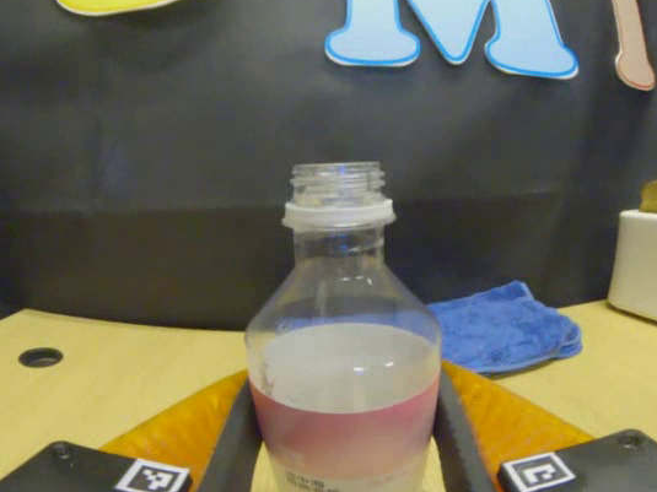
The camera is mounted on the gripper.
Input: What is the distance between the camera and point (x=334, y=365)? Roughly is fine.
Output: The estimated depth of point (x=334, y=365) from the camera is 101 millimeters.
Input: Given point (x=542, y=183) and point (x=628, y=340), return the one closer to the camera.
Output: Out of point (x=542, y=183) and point (x=628, y=340), closest to the camera is point (x=628, y=340).
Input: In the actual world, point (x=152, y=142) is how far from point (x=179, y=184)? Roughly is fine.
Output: In the real scene, point (x=152, y=142) and point (x=179, y=184) are separated by 71 millimeters, point to point.
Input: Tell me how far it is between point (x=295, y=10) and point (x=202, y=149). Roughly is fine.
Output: Taking depth into account, point (x=295, y=10) and point (x=202, y=149) are 237 millimeters apart.
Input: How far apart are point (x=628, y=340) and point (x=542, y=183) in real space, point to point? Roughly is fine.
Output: Measured point to point, point (x=628, y=340) and point (x=542, y=183) are 284 millimeters apart.
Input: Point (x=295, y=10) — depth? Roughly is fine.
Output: The photo places point (x=295, y=10) at a depth of 414 millimeters.
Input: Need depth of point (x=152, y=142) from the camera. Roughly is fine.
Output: Looking through the camera, point (x=152, y=142) is about 441 millimeters away.
